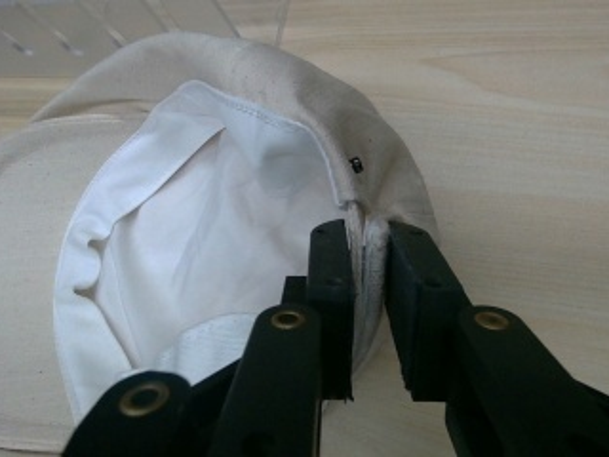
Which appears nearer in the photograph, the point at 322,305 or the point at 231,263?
the point at 322,305

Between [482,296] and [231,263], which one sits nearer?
[482,296]

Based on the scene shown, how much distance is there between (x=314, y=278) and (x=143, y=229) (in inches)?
7.15

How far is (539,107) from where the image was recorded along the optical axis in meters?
0.19

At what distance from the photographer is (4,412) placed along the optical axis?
0.775ft

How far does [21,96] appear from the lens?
0.30m

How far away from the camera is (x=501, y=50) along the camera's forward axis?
0.20m

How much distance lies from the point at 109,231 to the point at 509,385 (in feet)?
0.77

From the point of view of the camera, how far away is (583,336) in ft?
0.54

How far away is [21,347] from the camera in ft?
0.81

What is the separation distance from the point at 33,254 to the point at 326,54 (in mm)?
211

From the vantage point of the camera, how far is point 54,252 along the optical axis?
0.26m

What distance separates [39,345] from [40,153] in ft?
0.39

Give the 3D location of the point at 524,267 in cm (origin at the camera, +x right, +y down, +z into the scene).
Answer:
(9.8, 1.7, 17.9)

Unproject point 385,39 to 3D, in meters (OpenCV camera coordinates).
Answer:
(0.045, -0.105, 0.225)

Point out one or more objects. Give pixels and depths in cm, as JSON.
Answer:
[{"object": "white cap", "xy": [214, 219], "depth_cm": 22.2}]

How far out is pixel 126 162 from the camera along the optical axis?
241 mm

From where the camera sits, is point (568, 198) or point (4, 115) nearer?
point (568, 198)
